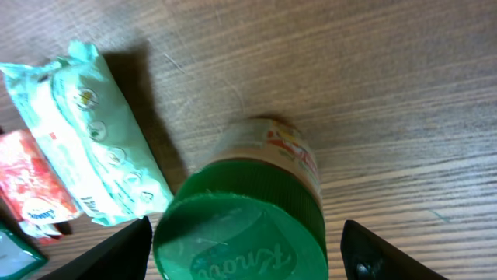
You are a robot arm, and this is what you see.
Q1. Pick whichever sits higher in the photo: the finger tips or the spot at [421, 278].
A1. The finger tips.

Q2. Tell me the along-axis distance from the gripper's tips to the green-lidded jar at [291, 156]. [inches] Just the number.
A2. 1.1

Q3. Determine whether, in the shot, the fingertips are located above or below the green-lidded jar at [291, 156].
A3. Below.

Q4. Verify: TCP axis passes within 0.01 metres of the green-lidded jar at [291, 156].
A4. No.

